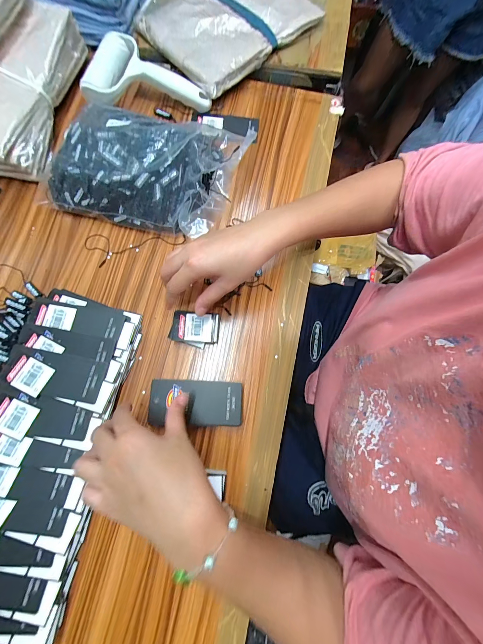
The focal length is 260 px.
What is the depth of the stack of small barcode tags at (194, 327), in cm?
33.7
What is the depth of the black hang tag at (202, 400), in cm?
30.7
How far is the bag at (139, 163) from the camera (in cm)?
35.7
